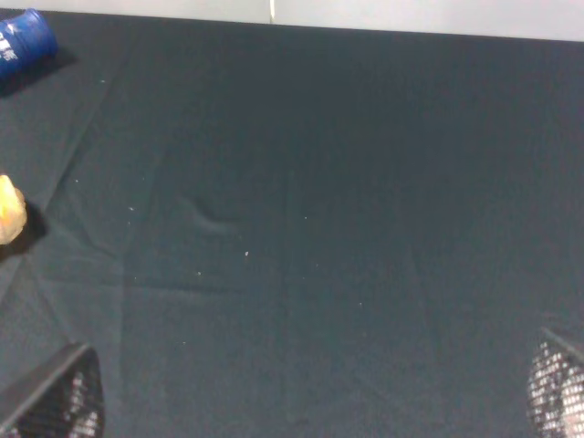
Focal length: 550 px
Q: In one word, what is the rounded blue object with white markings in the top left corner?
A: Can
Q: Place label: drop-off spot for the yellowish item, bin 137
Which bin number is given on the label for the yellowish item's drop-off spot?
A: Bin 137
Q: Tell me if the spot at x=224, y=366 is nearer to the camera than 20 in. Answer yes or no.
A: Yes
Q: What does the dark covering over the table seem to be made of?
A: Some kind of fabric
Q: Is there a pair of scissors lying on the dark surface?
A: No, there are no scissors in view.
